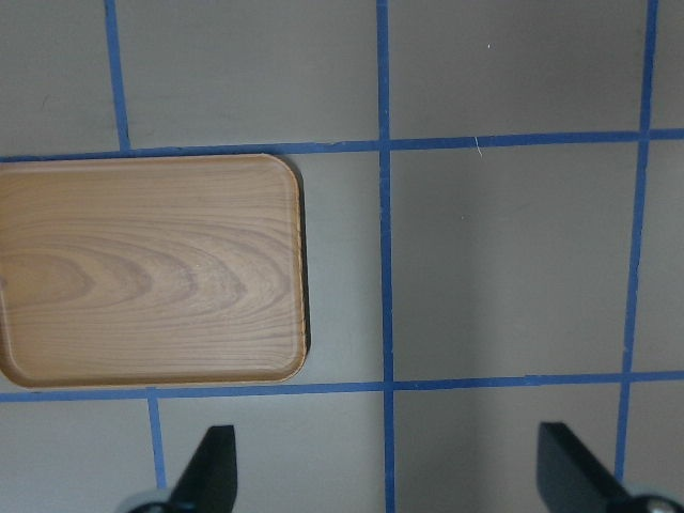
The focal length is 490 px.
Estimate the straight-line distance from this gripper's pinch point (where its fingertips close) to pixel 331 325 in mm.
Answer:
331

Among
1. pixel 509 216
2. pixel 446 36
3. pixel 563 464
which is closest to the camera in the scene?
pixel 563 464

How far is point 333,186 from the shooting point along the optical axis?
466 millimetres

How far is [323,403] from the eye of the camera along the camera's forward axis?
1.659 feet

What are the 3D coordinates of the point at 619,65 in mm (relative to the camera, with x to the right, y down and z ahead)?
(247, -172, 446)

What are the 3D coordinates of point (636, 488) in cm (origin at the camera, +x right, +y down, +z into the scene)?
(30.7, 24.8, 52.2)

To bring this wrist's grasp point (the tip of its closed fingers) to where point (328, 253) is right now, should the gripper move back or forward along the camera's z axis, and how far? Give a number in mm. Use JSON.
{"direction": "forward", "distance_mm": 317}

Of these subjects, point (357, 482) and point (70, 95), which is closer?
point (70, 95)

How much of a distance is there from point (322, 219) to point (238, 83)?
0.145 meters

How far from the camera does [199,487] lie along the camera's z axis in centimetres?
11.3

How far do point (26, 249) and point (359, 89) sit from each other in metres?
0.353

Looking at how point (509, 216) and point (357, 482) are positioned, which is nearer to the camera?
point (509, 216)

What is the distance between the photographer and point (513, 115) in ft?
1.491

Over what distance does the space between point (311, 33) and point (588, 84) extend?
255 mm

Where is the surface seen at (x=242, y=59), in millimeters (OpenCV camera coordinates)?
(-95, -177, 446)

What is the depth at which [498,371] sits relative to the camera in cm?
49.9

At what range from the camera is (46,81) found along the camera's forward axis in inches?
17.72

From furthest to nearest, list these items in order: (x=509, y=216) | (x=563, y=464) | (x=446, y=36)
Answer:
(x=509, y=216) → (x=446, y=36) → (x=563, y=464)

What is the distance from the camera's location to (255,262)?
18.79 inches

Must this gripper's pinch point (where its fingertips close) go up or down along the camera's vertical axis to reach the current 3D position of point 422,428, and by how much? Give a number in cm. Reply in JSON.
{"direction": "down", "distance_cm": 12.0}

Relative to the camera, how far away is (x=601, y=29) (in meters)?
0.441

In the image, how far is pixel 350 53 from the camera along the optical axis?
0.445 m

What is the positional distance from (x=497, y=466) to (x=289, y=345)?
9.99 inches

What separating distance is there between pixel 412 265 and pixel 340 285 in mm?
72

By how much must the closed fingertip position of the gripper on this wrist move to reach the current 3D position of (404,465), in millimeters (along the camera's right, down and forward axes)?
(49, 162, 358)

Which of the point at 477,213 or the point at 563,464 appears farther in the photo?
the point at 477,213

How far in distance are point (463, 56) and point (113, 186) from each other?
34.5 centimetres
